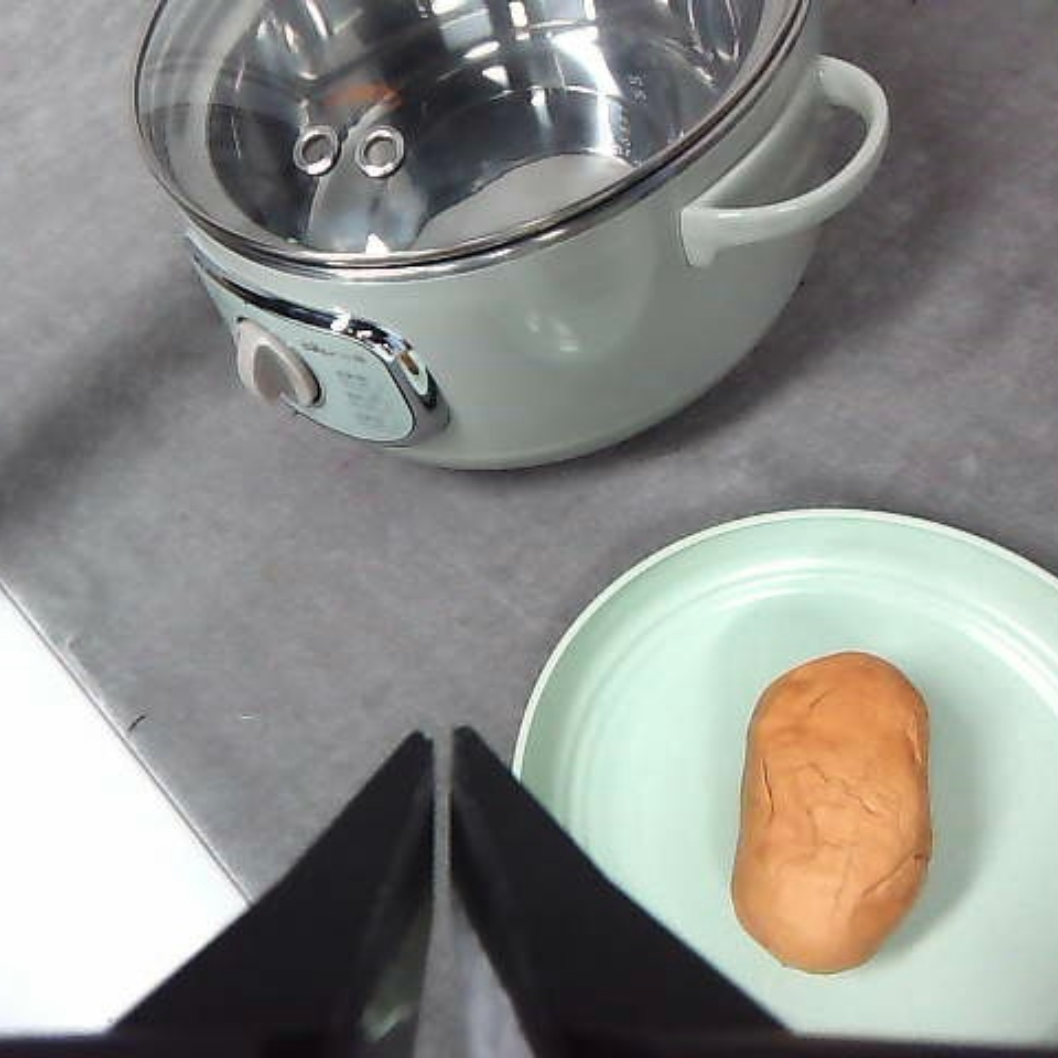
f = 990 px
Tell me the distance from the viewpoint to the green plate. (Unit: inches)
13.7 inches.
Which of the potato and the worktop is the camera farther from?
The worktop.
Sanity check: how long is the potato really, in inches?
3.5 inches.
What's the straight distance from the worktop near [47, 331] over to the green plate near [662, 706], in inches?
15.5 inches.
